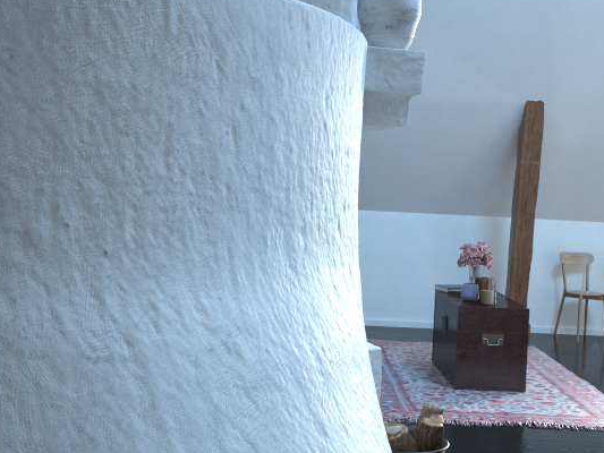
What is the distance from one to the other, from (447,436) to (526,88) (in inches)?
136

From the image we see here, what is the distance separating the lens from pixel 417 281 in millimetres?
8339

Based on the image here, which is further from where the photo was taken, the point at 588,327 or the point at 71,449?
the point at 588,327

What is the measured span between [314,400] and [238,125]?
1.92ft

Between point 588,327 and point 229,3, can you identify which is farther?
point 588,327

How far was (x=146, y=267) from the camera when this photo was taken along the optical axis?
1897 millimetres

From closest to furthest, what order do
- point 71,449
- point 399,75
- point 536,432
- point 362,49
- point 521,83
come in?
1. point 71,449
2. point 362,49
3. point 399,75
4. point 536,432
5. point 521,83

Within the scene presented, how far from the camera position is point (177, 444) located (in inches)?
70.0

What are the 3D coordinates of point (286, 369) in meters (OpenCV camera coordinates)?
(-0.03, 0.29, 2.06)

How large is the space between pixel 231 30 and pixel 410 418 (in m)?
3.43

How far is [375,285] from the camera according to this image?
27.4 ft

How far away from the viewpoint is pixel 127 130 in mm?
1865

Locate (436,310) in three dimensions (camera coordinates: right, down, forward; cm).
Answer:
(90, 56, 671)

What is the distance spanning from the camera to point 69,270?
5.90 feet

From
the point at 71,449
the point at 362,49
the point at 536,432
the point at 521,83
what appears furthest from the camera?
the point at 521,83

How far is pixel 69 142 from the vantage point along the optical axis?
1.80 m

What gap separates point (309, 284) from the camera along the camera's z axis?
2.28 m

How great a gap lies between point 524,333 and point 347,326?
3715 millimetres

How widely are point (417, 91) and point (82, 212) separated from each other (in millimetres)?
1429

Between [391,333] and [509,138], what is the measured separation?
70.5 inches

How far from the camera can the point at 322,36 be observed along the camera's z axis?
91.5 inches

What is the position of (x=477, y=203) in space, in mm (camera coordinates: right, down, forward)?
(1447, -191, 8223)
